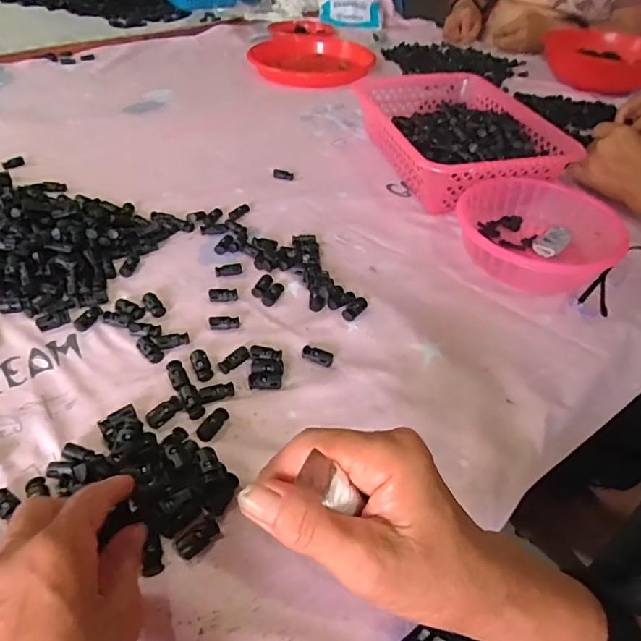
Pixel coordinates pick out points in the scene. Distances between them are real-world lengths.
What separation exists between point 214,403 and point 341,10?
3.599 ft

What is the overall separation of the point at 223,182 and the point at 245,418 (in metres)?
0.371

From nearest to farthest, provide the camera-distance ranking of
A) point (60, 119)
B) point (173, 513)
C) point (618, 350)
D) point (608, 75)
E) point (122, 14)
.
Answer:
point (173, 513), point (618, 350), point (60, 119), point (608, 75), point (122, 14)

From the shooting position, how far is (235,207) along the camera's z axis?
58.7 centimetres

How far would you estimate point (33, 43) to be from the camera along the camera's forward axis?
998mm

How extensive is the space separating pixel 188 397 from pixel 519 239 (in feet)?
1.325

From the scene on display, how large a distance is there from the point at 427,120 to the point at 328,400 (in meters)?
0.440

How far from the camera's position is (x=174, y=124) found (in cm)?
77.2

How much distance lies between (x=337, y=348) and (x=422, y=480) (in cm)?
22.5

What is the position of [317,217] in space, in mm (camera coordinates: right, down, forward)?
(-4, -122, 585)

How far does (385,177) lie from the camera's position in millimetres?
661

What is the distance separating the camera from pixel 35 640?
20.3cm

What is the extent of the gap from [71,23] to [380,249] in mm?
1011

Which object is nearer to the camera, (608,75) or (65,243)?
(65,243)

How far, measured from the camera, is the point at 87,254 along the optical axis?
19.47 inches

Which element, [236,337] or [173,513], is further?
[236,337]

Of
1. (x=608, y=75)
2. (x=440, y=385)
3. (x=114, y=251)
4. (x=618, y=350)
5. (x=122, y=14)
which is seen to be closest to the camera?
(x=440, y=385)

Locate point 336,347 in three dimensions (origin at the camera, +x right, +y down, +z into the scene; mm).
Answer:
(14, 24, 436)

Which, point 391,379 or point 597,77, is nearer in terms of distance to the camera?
point 391,379

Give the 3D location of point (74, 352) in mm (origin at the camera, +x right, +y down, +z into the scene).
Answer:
(-213, 28, 425)

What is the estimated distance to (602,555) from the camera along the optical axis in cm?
76.4

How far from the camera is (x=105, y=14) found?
1150 millimetres

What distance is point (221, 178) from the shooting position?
652mm
